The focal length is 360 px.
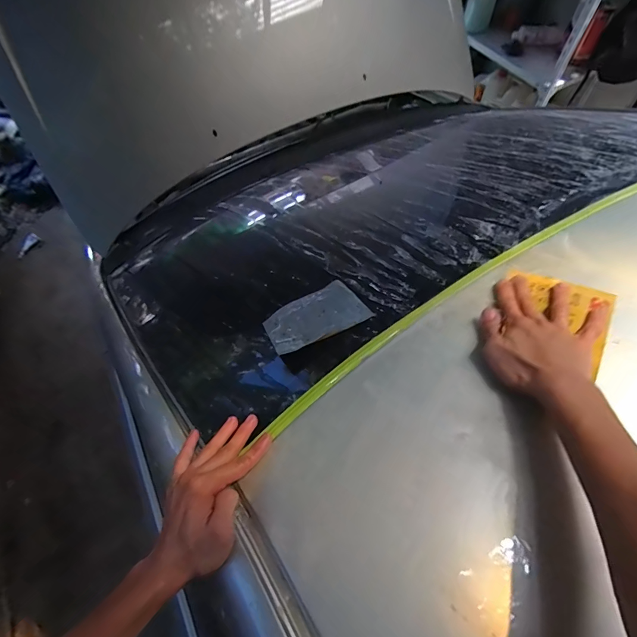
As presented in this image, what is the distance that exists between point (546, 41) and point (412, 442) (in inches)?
96.29

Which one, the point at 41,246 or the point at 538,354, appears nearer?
the point at 538,354

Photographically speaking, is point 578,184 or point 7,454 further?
point 7,454

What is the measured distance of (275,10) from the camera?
1.99 metres

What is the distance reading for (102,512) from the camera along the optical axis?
5.570 ft

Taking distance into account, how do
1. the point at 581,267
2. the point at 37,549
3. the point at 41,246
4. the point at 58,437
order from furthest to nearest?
the point at 41,246 → the point at 58,437 → the point at 37,549 → the point at 581,267

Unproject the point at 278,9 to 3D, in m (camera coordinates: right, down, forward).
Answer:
(-0.220, -1.713, 2.003)

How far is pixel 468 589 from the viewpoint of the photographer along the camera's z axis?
0.984 ft

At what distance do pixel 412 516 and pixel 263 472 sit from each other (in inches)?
6.16

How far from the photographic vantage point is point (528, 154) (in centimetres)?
74.2

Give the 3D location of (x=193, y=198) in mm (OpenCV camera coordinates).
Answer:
(-411, -394, 1184)

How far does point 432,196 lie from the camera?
700mm

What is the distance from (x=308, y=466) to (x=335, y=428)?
4.8 centimetres

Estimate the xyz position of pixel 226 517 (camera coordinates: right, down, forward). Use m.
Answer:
(-0.087, 0.189, 0.343)

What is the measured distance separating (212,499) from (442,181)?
2.273ft

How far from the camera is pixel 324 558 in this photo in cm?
33.3

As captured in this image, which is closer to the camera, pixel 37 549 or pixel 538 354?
pixel 538 354

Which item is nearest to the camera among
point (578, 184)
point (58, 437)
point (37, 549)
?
point (578, 184)

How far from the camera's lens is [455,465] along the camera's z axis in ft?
1.15

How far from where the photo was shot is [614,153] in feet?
2.20

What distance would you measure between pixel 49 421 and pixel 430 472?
6.675ft

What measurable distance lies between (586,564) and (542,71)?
2412 mm

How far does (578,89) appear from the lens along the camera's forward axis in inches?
74.57
